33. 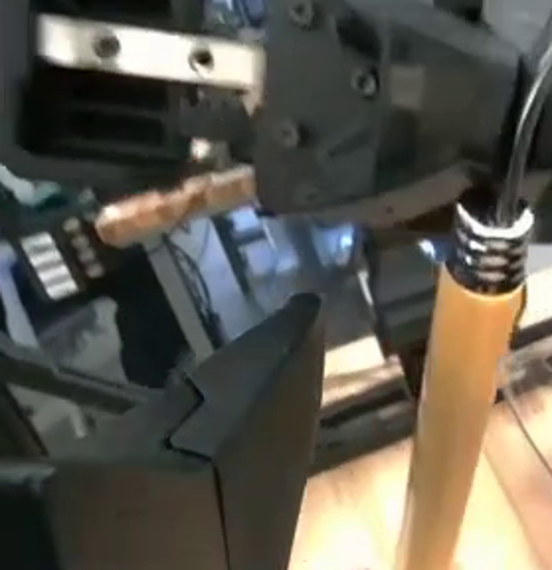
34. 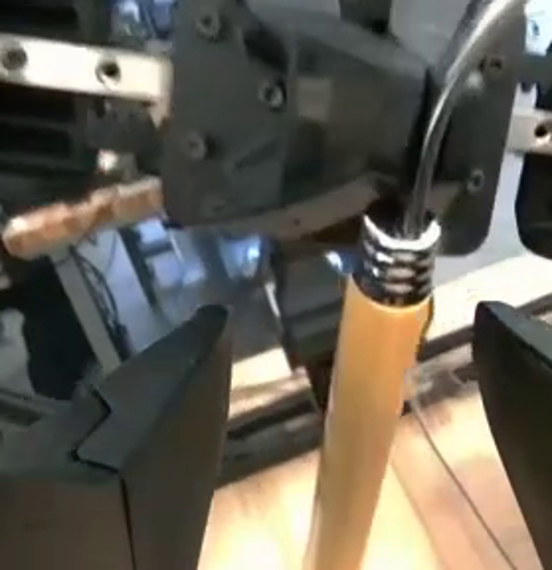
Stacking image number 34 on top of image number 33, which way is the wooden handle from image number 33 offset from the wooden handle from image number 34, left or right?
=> right
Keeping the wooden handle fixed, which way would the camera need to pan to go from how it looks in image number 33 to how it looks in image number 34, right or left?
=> right
